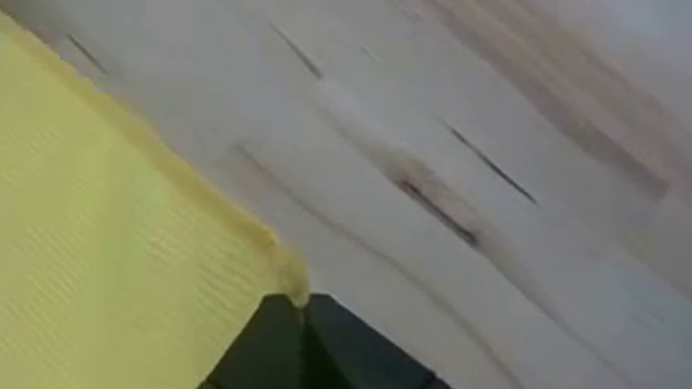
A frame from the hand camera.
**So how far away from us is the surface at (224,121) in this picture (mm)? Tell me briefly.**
It's about 185 mm away.

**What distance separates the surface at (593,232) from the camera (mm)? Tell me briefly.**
183 mm, roughly.

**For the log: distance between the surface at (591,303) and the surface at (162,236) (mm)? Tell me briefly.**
My estimate is 106 mm.

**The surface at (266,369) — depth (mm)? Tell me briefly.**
Estimated at 76 mm.

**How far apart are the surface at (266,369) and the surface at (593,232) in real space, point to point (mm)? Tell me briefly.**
Just about 129 mm.

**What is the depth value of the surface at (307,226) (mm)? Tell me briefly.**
Approximately 174 mm.

